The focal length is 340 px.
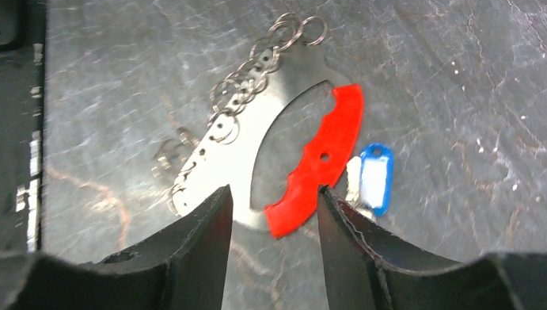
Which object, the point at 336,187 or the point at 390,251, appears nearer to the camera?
the point at 390,251

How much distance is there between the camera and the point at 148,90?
23.7cm

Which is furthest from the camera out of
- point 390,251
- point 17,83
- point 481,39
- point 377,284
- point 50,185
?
point 481,39

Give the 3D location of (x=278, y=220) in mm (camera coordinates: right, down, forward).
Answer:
(3, 40, 209)

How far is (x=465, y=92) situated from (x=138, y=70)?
23.4 centimetres

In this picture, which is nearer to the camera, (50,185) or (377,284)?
(377,284)

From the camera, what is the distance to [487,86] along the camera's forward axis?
0.245 meters

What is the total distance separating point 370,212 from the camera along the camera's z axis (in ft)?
0.693

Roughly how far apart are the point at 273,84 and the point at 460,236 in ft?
0.514

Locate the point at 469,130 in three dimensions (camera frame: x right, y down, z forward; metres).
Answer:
(0.136, -0.017, 0.233)

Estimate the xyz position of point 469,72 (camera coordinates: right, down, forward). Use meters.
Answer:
(0.144, -0.060, 0.248)

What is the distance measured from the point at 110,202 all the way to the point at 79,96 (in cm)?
8.0

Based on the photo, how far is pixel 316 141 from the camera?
0.744 ft

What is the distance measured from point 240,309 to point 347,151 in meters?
0.117

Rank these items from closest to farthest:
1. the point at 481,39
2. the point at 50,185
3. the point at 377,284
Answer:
1. the point at 377,284
2. the point at 50,185
3. the point at 481,39

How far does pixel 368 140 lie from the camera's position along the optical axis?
23.0 cm

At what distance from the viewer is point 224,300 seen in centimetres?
19.7

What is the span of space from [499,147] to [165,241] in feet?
0.765

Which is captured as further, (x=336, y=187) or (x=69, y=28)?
(x=69, y=28)

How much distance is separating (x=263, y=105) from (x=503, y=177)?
0.168 meters

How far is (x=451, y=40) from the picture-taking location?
10.08 inches

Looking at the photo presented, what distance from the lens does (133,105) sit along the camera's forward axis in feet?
0.766

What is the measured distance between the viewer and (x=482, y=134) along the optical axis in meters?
0.233
